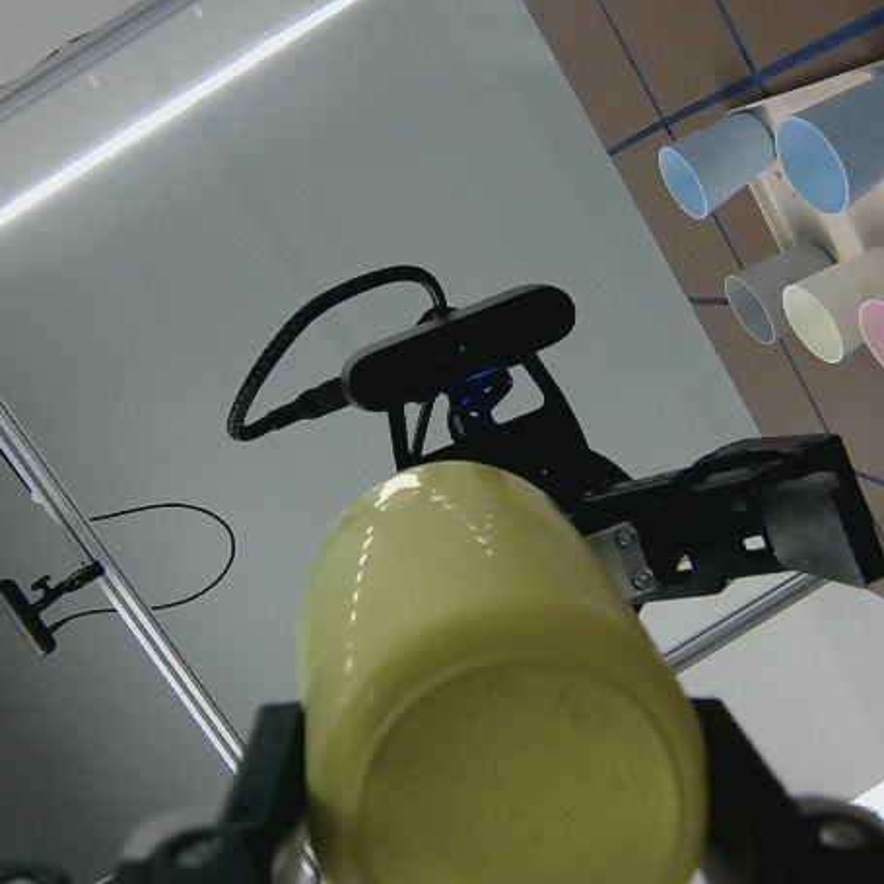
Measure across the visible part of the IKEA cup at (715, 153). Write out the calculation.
Physical size ≈ 6.4 cm
Edge pixels: (703, 128), (733, 191)
Size in the image = √((733 − 703)² + (191 − 128)²) = 70 px
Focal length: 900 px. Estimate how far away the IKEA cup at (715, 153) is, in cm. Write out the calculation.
Depth = focal length × physical size ÷ size in the image = 900 × 6.4 ÷ 70 = 82.3 cm
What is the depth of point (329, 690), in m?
0.136
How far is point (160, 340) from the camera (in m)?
2.385
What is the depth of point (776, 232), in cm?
91.9
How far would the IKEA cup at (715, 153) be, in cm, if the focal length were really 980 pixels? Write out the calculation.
Depth = focal length × physical size ÷ size in the image = 980 × 6.4 ÷ 70 = 89.6 cm
